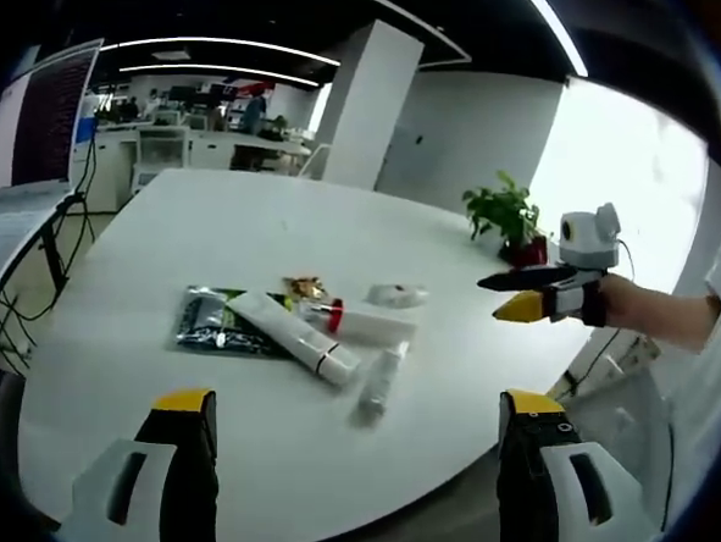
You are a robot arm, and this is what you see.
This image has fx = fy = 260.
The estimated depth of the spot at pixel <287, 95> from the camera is 4.68 metres.
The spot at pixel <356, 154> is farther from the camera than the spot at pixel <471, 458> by 2.67 metres.
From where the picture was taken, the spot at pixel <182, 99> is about 3.16 metres away.
